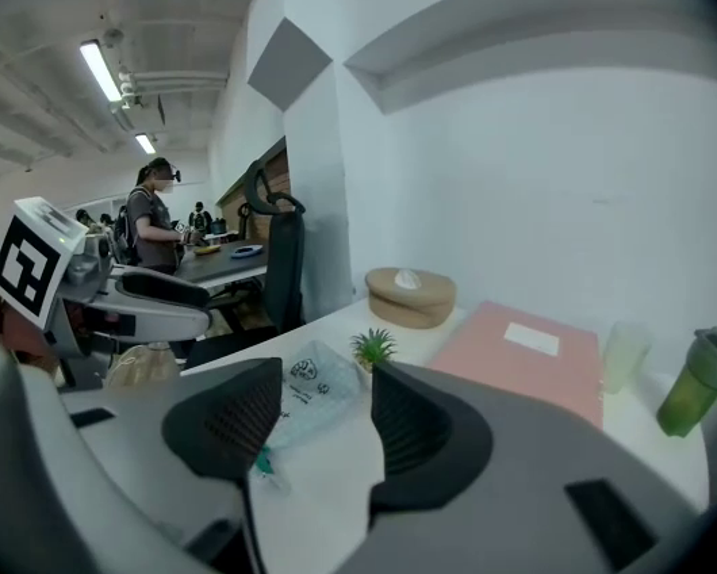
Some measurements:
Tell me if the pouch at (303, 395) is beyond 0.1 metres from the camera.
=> Yes.
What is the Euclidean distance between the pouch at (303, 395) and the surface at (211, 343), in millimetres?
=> Somewhere around 774 millimetres.
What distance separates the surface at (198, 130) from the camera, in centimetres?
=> It's 268.0 centimetres away.
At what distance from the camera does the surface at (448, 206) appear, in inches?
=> I'd say 20.6 inches.
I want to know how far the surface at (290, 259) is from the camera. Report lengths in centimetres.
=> The surface at (290, 259) sits about 52.1 centimetres away.
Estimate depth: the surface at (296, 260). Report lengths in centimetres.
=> Somewhere near 49.0 centimetres.
